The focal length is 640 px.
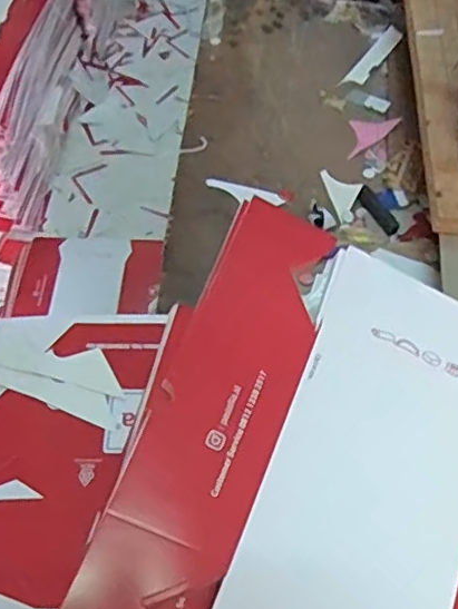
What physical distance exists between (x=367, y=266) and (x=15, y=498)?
0.888 feet

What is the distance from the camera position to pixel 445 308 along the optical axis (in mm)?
399

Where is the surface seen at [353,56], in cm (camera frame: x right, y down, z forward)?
(13.9, -26.6, 75.2)

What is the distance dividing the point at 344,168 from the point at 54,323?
1.097 feet

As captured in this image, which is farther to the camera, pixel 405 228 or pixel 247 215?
pixel 405 228

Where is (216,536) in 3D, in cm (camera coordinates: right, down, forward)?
(-0.6, 11.6, 30.3)

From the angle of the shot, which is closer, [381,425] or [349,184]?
[381,425]

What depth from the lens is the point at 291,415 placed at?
0.34 meters

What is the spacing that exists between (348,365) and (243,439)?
79mm

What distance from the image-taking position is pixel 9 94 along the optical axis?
4.391ft

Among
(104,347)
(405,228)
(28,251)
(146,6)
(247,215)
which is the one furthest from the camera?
(146,6)

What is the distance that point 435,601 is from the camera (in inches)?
12.32

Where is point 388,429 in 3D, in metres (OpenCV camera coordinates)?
(0.091, 0.072, 0.354)

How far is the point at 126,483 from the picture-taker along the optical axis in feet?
1.00

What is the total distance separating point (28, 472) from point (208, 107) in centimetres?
43.8

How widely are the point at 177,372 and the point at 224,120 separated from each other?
1.371ft

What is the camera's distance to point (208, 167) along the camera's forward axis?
2.133 feet

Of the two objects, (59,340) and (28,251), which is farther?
(28,251)

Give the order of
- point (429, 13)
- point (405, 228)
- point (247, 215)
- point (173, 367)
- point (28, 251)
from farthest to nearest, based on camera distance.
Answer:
1. point (28, 251)
2. point (429, 13)
3. point (405, 228)
4. point (247, 215)
5. point (173, 367)

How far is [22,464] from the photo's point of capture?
1.362ft

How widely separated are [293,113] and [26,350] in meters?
0.40

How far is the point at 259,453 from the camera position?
325 mm

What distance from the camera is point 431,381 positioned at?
14.69 inches
